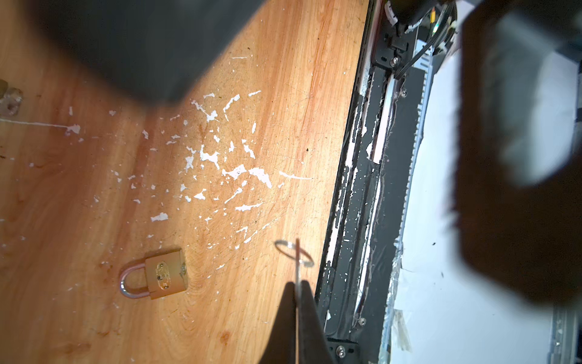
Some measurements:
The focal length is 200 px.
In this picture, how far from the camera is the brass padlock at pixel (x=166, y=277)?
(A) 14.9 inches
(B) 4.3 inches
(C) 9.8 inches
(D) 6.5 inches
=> (C) 9.8 inches
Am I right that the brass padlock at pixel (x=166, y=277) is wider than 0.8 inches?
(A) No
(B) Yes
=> (B) Yes
